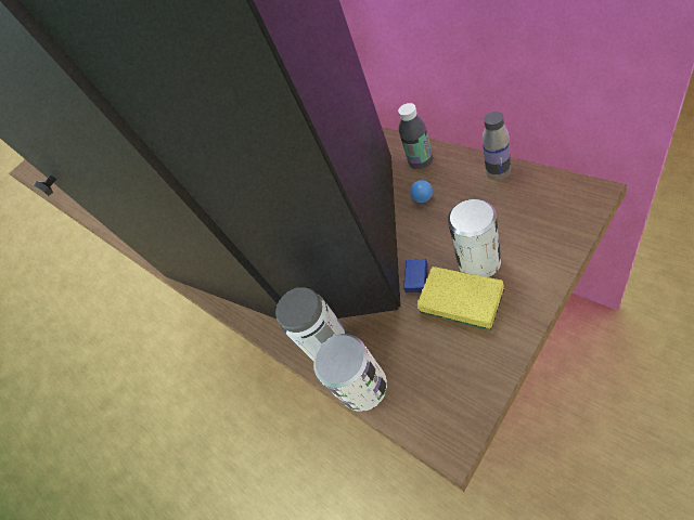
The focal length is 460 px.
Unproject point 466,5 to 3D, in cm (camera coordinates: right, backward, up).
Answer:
(23.4, -90.4, 49.7)

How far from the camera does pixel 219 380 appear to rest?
173.3cm

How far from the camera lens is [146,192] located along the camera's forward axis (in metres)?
0.55

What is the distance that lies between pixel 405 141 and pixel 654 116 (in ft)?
1.53

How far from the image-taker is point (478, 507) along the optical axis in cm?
124.5

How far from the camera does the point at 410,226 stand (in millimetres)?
820

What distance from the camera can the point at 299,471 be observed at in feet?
4.76

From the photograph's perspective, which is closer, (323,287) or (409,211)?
(323,287)

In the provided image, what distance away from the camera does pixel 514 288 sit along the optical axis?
692 mm

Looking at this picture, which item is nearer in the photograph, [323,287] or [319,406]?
[323,287]

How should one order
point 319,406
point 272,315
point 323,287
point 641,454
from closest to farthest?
1. point 323,287
2. point 272,315
3. point 641,454
4. point 319,406

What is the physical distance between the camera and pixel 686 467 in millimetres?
1151

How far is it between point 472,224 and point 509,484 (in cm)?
94.3

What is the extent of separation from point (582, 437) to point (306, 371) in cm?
93.6

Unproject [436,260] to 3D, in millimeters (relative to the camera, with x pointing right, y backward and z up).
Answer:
(148, -764, -1)

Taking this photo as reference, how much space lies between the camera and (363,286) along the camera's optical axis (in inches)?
26.72

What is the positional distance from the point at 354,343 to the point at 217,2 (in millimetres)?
410

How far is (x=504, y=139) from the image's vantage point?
2.447ft

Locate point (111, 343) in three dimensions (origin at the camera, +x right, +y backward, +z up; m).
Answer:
(-1.030, -2.018, -0.367)

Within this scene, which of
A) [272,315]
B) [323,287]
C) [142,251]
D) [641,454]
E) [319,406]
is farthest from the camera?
[319,406]

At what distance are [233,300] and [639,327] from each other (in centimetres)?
120.2

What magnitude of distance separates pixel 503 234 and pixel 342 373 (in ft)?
1.18

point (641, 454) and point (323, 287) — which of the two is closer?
point (323, 287)
